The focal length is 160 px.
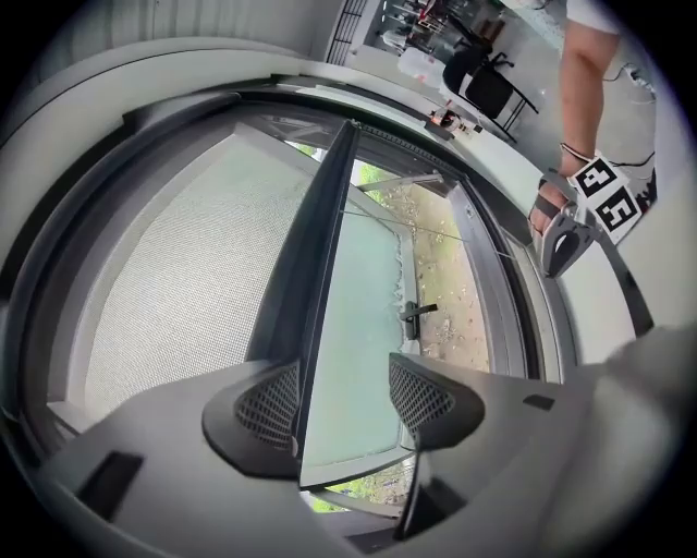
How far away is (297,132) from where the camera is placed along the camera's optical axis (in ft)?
1.323

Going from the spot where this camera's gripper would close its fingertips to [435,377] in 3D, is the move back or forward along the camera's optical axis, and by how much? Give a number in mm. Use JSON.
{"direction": "back", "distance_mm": 41}

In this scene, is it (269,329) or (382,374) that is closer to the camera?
(269,329)

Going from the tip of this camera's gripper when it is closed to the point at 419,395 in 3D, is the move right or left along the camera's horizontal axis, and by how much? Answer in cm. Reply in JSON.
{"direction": "right", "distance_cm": 3.1}

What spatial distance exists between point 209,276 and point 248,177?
0.291m

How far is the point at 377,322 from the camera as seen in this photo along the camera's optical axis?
1.461ft

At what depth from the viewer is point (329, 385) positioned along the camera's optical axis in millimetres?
308

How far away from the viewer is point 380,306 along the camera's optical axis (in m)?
0.473

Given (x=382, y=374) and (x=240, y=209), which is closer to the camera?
(x=240, y=209)

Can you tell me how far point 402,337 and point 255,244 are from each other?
47.6 centimetres

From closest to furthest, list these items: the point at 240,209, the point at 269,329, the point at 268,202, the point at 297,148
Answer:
the point at 269,329 < the point at 240,209 < the point at 268,202 < the point at 297,148

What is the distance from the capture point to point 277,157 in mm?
447

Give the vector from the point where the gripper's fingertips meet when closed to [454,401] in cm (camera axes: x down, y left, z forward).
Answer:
(-0.3, -3.6, -6.0)

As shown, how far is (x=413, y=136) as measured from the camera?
1.270 ft

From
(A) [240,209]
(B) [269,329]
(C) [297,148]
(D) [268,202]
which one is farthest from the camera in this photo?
(C) [297,148]

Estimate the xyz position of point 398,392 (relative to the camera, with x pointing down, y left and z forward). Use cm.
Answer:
(7.7, -3.4, 9.4)

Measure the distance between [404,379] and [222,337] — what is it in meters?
0.285

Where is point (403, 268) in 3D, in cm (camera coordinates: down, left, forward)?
(-3.4, -22.0, 61.3)

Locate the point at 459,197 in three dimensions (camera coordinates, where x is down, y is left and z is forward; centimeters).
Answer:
(-26.5, -37.4, 45.2)

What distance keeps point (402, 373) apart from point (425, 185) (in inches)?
25.21

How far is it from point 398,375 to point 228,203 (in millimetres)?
438

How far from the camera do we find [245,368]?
7.6 cm

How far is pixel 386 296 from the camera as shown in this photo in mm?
502

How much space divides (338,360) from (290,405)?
0.867ft

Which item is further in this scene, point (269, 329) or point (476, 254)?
point (476, 254)

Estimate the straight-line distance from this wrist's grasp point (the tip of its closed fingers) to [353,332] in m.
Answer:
0.291

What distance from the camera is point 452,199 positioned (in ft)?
1.635
